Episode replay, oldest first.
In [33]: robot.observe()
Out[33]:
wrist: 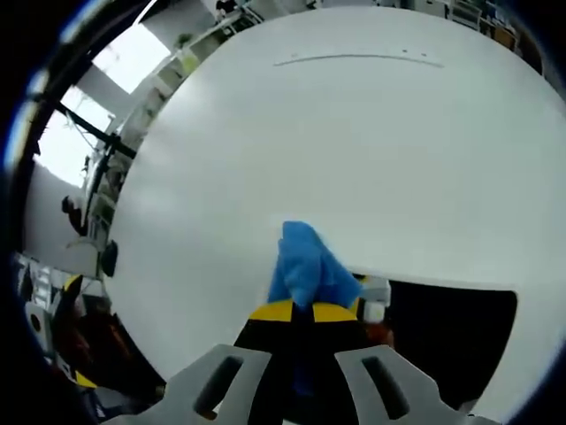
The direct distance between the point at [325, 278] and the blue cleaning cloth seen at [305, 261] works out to 1.6 centimeters.
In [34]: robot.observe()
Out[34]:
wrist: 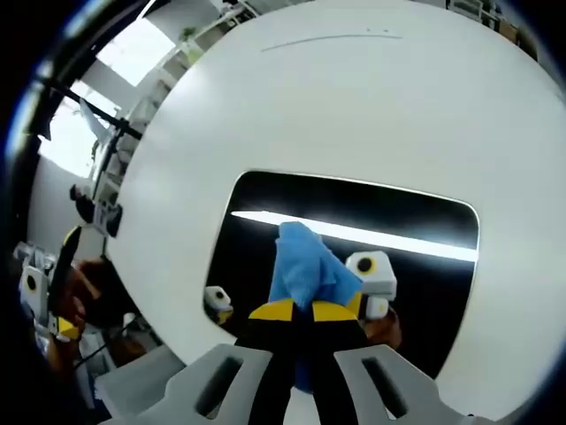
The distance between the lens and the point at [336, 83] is 18.3 centimeters.
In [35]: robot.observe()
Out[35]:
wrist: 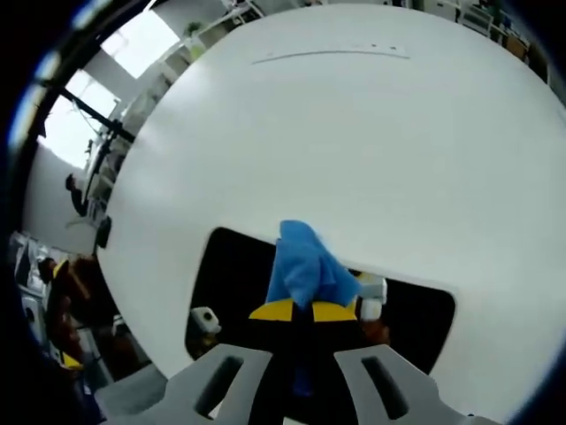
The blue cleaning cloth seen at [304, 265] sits 10.5 centimeters from the camera.
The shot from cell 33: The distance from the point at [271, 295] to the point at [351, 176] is 11.2 centimeters.
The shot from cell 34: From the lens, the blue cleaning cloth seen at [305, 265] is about 10.5 centimeters away.
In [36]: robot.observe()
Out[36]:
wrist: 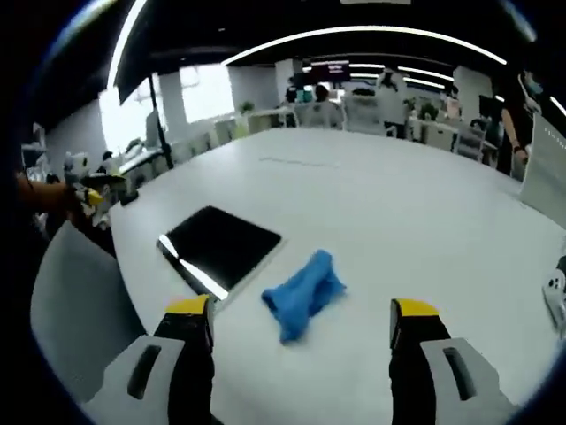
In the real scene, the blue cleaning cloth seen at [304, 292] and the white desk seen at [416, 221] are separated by 26.2 centimeters, point to point.
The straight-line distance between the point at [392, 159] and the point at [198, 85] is 548.6 centimeters.
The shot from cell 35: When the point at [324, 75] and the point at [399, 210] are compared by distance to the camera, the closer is the point at [399, 210].
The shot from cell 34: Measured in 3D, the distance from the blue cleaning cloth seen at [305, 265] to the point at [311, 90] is 20.5 centimeters.
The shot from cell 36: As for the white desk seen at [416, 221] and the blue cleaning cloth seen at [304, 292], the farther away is the white desk.
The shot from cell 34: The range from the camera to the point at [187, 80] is 44.0 centimeters.
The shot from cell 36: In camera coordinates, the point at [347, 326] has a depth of 17.4 centimeters.
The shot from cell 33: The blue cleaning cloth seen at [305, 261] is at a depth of 10.8 centimeters.
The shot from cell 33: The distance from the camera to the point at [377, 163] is 14.7 centimeters.
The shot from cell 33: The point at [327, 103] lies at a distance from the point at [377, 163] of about 10.0 centimeters.
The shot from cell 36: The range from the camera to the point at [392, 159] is 58.4 centimeters.
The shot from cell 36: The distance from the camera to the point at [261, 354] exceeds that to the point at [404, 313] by 7.3 centimeters.
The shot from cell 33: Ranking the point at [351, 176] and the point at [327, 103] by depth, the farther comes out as the point at [327, 103].
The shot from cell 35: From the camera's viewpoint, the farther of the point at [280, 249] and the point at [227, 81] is the point at [227, 81].
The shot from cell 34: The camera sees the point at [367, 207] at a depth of 13.3 centimeters.
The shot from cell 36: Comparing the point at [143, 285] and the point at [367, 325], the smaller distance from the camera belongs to the point at [367, 325].
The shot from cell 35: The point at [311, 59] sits 22.4 centimeters from the camera.
